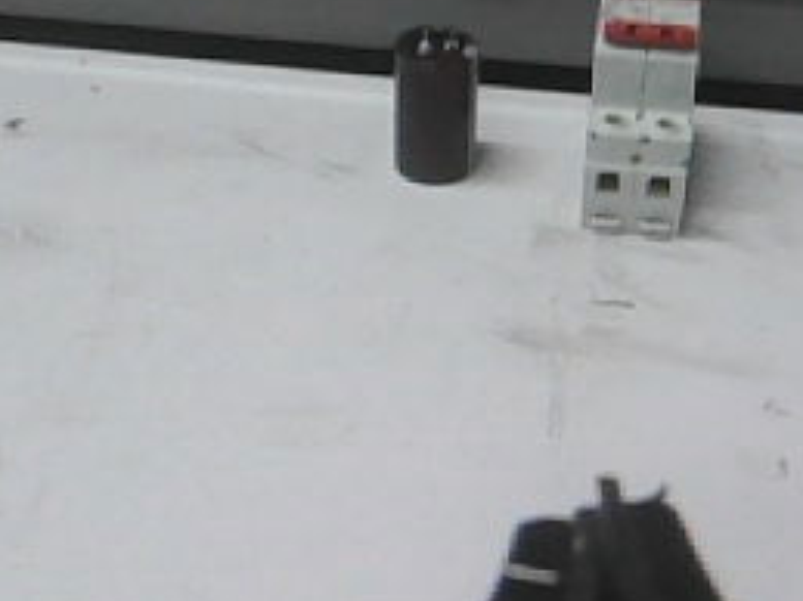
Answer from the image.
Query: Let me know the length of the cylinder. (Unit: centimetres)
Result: 5.6
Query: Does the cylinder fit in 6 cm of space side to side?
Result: yes
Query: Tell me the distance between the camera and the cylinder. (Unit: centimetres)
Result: 52.4
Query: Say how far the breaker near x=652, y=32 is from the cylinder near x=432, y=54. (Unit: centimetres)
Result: 7.7
